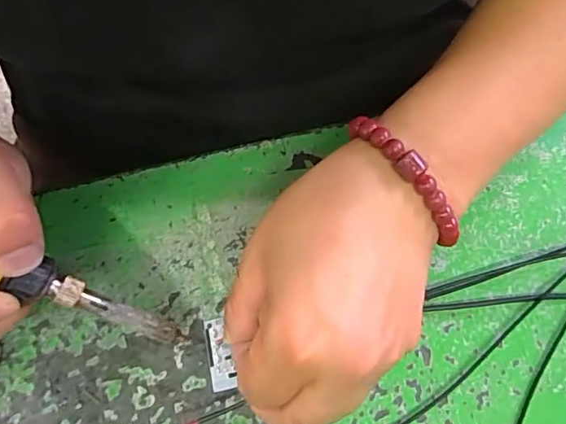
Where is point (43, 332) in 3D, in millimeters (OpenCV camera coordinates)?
(-111, 56, 257)

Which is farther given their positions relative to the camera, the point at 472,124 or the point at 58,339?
the point at 58,339

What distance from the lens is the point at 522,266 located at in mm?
242

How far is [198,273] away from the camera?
25.8 centimetres

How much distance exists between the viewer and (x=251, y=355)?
19.1cm

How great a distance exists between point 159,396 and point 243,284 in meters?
0.071

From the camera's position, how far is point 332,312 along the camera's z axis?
176 mm

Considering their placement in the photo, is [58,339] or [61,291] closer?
[61,291]

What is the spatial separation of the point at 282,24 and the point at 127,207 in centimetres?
12.4

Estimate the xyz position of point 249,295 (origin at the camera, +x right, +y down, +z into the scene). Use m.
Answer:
(-0.013, 0.035, 0.217)

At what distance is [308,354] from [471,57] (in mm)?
130

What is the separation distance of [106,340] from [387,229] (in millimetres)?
149

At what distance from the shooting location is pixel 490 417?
22.3 centimetres

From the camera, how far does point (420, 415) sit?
8.92 inches

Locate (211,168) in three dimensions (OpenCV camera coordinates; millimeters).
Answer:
(-36, -23, 276)

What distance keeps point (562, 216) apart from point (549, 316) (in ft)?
0.173

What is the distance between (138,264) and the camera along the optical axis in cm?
26.2

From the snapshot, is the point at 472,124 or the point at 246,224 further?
the point at 246,224

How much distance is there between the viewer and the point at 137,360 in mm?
250

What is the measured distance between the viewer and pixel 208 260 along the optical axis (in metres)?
0.259

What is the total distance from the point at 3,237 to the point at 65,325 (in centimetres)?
8.4
